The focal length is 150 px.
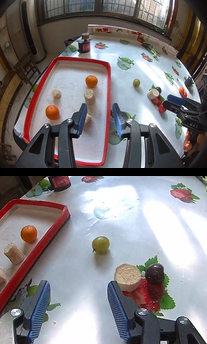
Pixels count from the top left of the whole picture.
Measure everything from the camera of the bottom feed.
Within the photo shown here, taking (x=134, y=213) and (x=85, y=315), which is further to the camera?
(x=134, y=213)

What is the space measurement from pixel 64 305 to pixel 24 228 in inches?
6.63

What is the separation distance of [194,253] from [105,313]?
162 millimetres

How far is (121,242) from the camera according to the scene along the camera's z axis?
240mm

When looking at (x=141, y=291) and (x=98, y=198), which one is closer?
(x=141, y=291)

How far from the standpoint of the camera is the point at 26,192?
5.590ft

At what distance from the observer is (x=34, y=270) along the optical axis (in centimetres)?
23.5

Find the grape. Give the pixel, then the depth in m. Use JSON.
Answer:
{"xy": [100, 245], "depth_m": 0.219}

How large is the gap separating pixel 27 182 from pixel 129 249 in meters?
1.989

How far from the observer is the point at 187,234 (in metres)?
0.225

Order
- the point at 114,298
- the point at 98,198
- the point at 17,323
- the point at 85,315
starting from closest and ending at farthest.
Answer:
the point at 17,323, the point at 114,298, the point at 85,315, the point at 98,198

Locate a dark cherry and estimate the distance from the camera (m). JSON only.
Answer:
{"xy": [154, 272], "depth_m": 0.176}

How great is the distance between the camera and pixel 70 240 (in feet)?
0.857

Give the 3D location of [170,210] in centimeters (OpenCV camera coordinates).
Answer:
(13.9, -9.5, 26.4)

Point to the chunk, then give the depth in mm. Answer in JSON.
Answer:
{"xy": [127, 280], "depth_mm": 172}

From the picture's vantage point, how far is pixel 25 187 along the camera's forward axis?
1645 millimetres

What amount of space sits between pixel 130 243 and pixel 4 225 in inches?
12.89

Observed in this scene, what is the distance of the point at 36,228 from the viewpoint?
265 millimetres

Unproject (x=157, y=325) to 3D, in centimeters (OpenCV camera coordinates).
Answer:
(3.1, 3.6, 7.1)

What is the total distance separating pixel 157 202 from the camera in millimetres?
283
